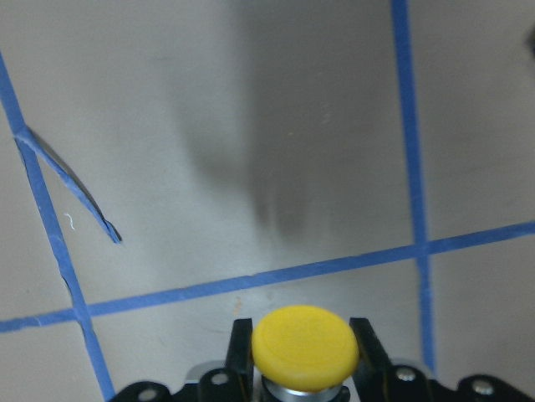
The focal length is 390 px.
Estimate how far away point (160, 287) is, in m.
0.27
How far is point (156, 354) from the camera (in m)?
0.28
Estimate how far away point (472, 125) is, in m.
0.25
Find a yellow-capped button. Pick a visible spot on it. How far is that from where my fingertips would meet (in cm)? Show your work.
Where the fingertips would meet: at (299, 341), depth ≈ 16.0 cm
Yellow-capped button: at (305, 347), depth ≈ 13.7 cm
Forward = object depth - fingertip depth = 13.7 - 16.0 = -2.3 cm
Right of the fingertips ≈ 0.0 cm
Down from the fingertips ≈ -0.6 cm
Distance = sqrt(forward^2 + right^2 + down^2) = sqrt((-2.3)^2 + 0.0^2 + (-0.6)^2) = 2.4 cm
